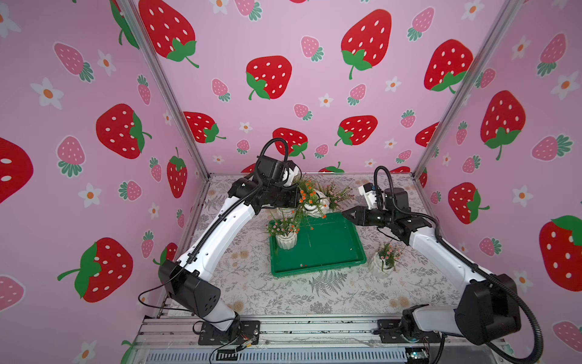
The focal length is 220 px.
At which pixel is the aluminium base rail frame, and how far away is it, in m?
(360, 333), 0.764 m
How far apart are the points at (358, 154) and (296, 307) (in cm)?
79.9
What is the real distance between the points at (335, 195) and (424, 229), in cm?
42.2
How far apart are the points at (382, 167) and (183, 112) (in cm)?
87.1
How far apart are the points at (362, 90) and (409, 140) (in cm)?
38.4
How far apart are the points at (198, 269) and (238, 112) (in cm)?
77.5
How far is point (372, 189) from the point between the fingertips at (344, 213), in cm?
13.4
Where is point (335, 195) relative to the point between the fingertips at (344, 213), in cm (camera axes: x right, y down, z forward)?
-1.1, -6.5, 14.1
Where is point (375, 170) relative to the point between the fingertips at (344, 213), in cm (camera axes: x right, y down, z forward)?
7.2, -14.6, -12.0
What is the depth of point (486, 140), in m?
0.804
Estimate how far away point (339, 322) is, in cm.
78.3
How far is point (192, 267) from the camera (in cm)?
42.5
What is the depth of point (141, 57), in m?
0.776
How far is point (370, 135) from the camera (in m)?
1.089
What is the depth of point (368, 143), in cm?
112.1
